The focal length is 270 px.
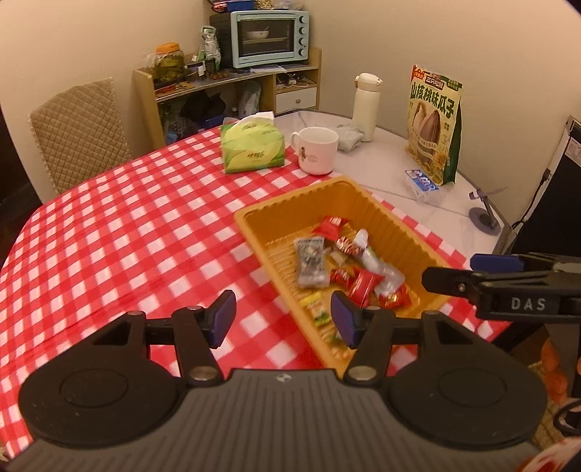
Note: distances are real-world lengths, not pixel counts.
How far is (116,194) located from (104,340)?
58.7cm

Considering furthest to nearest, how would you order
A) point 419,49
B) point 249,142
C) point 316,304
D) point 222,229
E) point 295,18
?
1. point 295,18
2. point 419,49
3. point 249,142
4. point 222,229
5. point 316,304

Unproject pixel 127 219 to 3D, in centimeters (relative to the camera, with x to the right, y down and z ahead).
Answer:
(-31.1, -2.1, 47.8)

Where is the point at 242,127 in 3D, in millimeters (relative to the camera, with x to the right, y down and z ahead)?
(-88, -219, 547)

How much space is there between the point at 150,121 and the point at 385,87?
1.104 metres

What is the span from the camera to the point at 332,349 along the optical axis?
310 millimetres

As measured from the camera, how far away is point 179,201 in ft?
1.691

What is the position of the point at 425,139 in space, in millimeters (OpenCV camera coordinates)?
(347, -219, 570)

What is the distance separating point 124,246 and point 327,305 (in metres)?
0.363

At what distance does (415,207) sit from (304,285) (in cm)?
31.0

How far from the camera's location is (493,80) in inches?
25.07

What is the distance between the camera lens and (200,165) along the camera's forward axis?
0.610 metres

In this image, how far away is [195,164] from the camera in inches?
24.19

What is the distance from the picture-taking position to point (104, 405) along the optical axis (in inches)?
1.59

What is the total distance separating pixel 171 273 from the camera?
0.385 metres

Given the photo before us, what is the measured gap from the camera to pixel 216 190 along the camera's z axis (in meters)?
0.539

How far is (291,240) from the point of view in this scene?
440 millimetres

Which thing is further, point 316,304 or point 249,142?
point 249,142

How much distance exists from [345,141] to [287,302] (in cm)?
48.7

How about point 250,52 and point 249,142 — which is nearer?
point 249,142

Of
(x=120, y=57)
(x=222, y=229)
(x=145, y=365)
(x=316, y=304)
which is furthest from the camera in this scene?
(x=120, y=57)

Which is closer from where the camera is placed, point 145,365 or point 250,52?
point 145,365

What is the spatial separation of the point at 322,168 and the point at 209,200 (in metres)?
0.241
